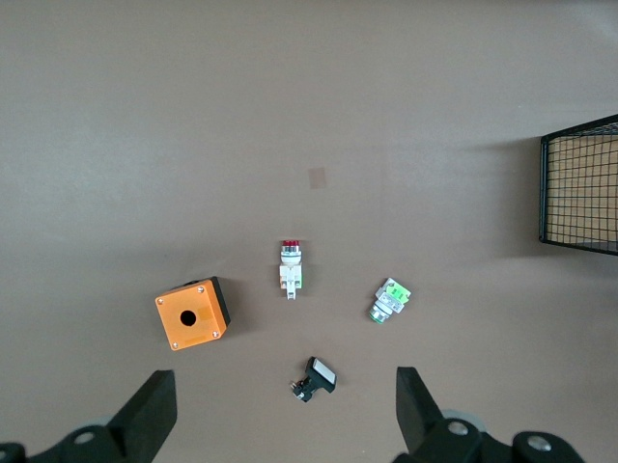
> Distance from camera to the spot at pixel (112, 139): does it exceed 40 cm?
yes
